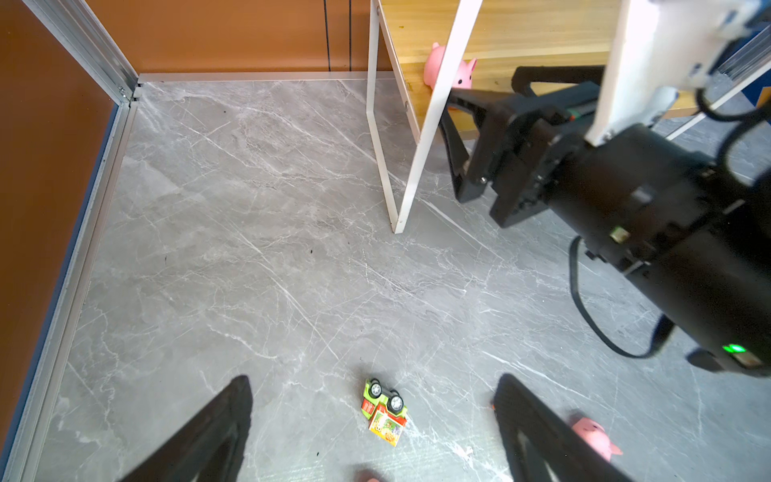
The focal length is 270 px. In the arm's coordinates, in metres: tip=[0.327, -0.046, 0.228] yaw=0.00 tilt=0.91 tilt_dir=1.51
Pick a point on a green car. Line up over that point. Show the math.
Green car: at (378, 395)
Going straight down, the gripper lands at: (357, 380)
Gap right in the image ~ 0.020 m
Gap up in the image ~ -0.012 m
Image right, in the arm's axes = (cos(yaw), sin(yaw)) = (cos(0.00), sin(0.00)) = (1.000, 0.000)
Image up, in the arm's axes = (-sin(yaw), cos(yaw)) = (0.000, 1.000)
Move = gap right * image right + gap up * image up = 0.020 * (1.000, 0.000) + (-0.012) * (0.000, 1.000) = (0.020, -0.012) m
New position = tip + move = (0.327, -0.046) + (0.020, -0.012) = (0.347, -0.058) m
Distance to move = sqrt(0.020**2 + (-0.012)**2) = 0.023 m
Lined up before moving (within 0.02 m)? 0.023 >= 0.02, so no
